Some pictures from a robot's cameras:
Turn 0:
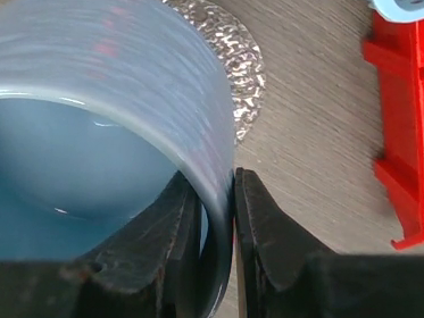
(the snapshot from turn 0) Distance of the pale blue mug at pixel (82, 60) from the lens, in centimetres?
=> 11.2
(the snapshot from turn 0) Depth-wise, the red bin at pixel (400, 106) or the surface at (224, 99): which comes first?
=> surface at (224, 99)
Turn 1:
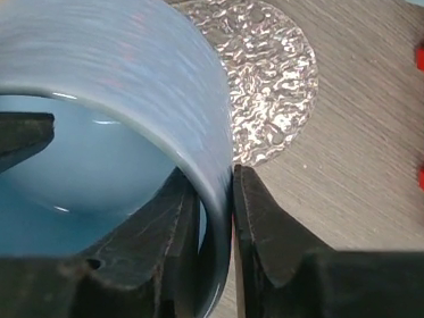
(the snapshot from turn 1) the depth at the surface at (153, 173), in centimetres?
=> 18.2
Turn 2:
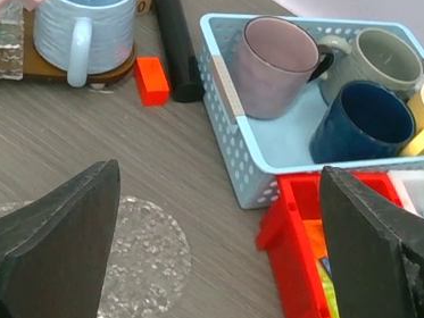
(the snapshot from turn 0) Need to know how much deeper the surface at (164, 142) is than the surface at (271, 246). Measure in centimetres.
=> 2.2
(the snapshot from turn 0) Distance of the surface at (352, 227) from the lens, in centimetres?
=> 38.1
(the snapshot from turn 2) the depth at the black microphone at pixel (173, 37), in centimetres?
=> 56.8
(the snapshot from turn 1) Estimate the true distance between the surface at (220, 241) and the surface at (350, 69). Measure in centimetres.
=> 23.7
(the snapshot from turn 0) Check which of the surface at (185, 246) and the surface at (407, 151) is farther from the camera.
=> surface at (407, 151)
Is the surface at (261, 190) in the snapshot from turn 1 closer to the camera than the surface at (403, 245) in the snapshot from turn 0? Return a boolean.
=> True
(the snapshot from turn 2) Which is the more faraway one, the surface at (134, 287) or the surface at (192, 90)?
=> surface at (192, 90)
